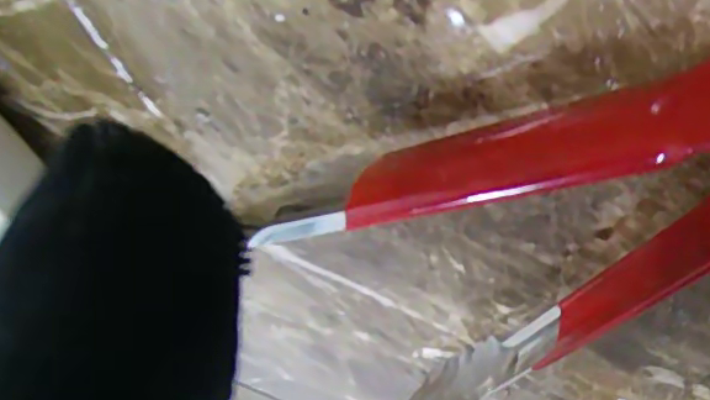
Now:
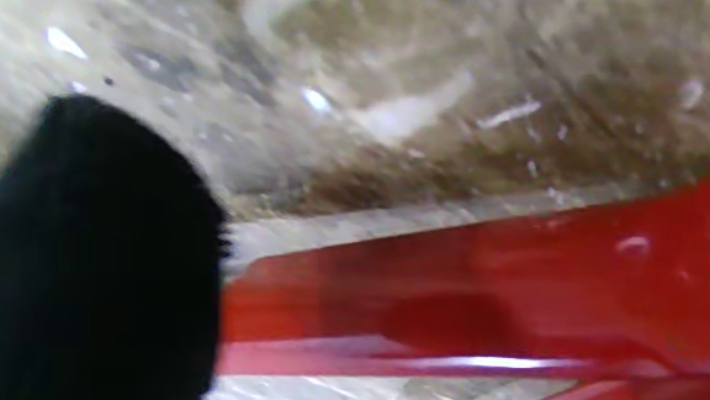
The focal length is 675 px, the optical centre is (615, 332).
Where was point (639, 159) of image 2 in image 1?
[668, 51]
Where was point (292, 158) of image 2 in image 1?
[426, 68]
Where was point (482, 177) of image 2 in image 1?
[562, 73]
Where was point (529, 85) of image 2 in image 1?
out of view
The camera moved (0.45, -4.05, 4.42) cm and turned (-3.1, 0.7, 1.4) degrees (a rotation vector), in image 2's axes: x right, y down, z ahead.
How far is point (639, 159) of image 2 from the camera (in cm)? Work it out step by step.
In image 1: (668, 51)
Lens distortion: small
Without the rotation = (668, 51) rotated by (3.1, -0.7, -1.4) degrees = (653, 6)
Shift in y = 6 - 159 = -153 px
Pixels from centre = 6 - 332 = -326 px
Depth = (focal length · move down - pixels from centre · move ahead) / shift = (675 · (-4.05) - (-326) · 4.42) / (-153) = (-2733.75 - (-1440.92)) / (-153) = -1292.83 / (-153) = 8.4 cm
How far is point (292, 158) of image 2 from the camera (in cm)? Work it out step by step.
In image 1: (426, 68)
Lens distortion: small
Without the rotation = (426, 68) rotated by (3.1, -0.7, -1.4) degrees = (406, 29)
Shift in y = 29 - 158 = -129 px
Pixels from centre = 29 - 332 = -303 px
Depth = (focal length · move down - pixels from centre · move ahead) / shift = (675 · (-4.05) - (-303) · 4.42) / (-129) = (-2733.75 - (-1339.26)) / (-129) = -1394.49 / (-129) = 10.8 cm
